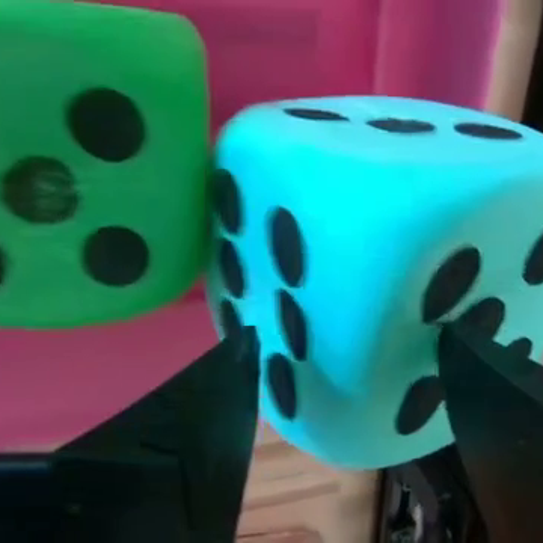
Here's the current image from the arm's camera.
(1) If a vertical line is drawn on the image halfway between the green die located at column 21, row 104 and the teal die located at column 403, row 204, is the green die located at column 21, row 104 to its left or right?
Solution: left
(2) Someone faces the lens and wants the green die located at column 21, row 104. Starting from the teal die located at column 403, row 204, which way should they reach, their right or left?
Solution: right
